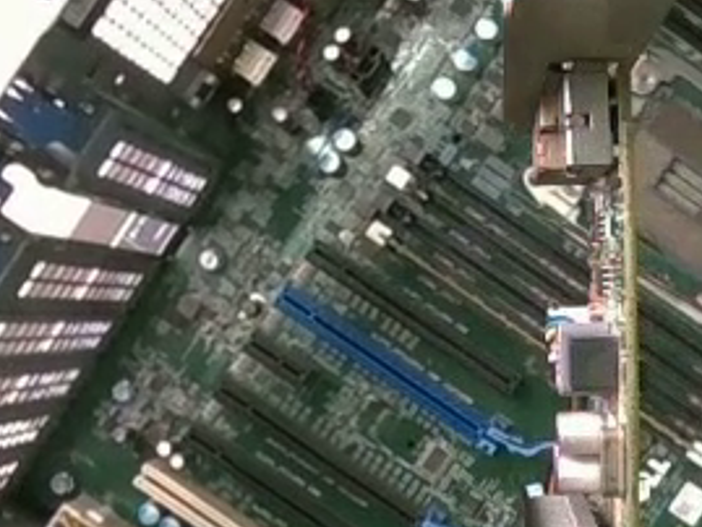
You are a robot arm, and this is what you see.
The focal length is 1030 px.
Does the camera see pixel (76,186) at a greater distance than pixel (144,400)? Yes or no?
No
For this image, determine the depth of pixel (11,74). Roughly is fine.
~10 inches
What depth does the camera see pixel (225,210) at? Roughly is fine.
~16 inches
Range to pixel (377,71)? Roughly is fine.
~15 inches
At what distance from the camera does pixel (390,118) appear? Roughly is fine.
~15 inches
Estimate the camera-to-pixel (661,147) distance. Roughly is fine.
~14 inches
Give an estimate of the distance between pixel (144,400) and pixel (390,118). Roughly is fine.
~5 inches
